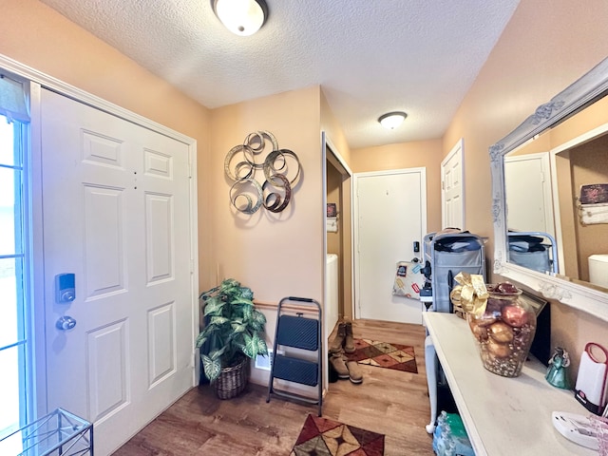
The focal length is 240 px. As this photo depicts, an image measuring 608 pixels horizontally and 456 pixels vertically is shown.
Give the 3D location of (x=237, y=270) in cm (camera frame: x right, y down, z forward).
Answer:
(-60, 38, 218)

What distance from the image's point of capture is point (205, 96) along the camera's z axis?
2090mm

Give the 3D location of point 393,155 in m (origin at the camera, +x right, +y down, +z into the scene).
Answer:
(1.27, -1.03, 3.40)

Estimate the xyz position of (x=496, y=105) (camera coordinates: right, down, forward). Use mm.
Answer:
(1218, -773, 1523)

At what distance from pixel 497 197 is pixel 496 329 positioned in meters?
0.85

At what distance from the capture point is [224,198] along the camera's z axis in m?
2.23

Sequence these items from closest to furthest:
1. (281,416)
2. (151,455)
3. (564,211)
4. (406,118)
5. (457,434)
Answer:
(564,211) < (457,434) < (151,455) < (281,416) < (406,118)

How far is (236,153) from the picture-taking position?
217cm

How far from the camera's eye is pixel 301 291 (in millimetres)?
1978

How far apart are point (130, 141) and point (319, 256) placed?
155cm

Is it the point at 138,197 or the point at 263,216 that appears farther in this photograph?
the point at 263,216

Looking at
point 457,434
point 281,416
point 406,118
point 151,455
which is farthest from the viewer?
point 406,118

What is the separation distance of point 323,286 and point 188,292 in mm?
1142

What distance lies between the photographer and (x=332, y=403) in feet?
6.10

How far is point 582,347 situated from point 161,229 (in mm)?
2326

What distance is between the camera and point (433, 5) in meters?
1.24

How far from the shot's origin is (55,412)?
43.7 inches

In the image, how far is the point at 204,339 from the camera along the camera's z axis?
192 cm

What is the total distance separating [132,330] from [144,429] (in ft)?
2.22

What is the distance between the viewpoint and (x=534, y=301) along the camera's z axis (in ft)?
3.56

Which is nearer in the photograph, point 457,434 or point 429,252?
point 457,434

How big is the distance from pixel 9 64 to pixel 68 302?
1171 mm

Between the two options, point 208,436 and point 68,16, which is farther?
point 208,436
